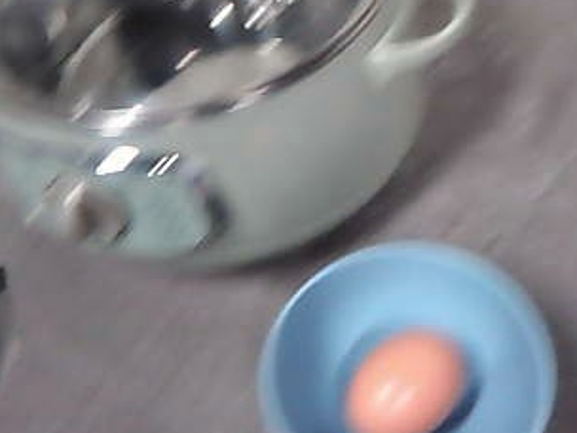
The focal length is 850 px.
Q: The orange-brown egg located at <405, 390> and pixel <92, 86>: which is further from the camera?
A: pixel <92, 86>
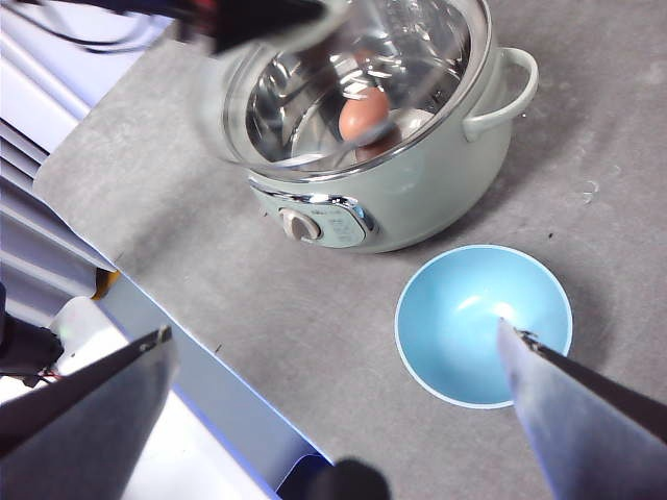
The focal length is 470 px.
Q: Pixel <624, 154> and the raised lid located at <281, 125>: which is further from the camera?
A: raised lid located at <281, 125>
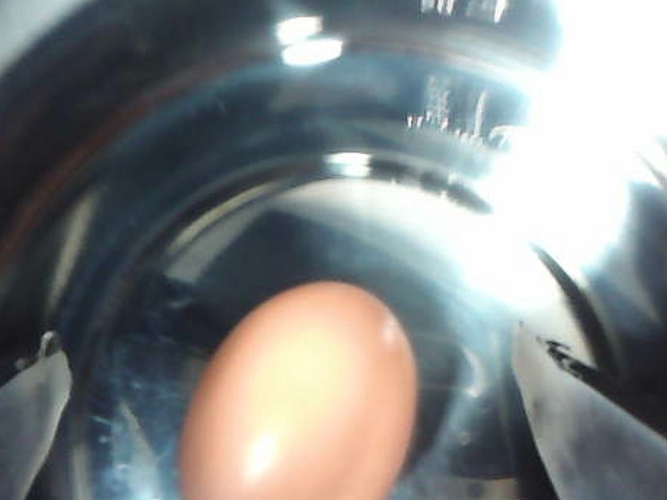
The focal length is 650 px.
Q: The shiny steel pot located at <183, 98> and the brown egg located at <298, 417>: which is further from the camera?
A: shiny steel pot
